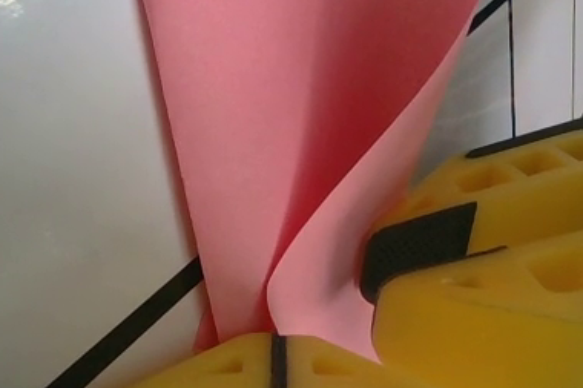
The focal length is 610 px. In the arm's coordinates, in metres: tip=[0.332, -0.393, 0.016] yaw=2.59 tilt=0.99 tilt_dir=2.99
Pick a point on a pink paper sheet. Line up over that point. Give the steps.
Pink paper sheet: at (306, 45)
Spot straight below the gripper: (238, 351)
Offset right in the picture ≈ 0.012 m
Offset up in the picture ≈ 0.050 m
Picture right, in the arm's axes = (cos(yaw), sin(yaw)) = (cos(2.59), sin(2.59)) = (-0.852, 0.524)
Picture up, in the arm's axes = (-sin(yaw), cos(yaw)) = (-0.524, -0.852)
Move = offset right × picture right + offset up × picture up = 0.012 × (-0.852, 0.524) + 0.050 × (-0.524, -0.852) = (-0.036, -0.036) m
Goal = tip + move = (0.332, -0.393) + (-0.036, -0.036) = (0.296, -0.429) m
Distance to move = √((-0.036)² + (-0.036)²) = 0.051 m
Already lined up (within 0.02 m)? 0.051 ≥ 0.02, so no
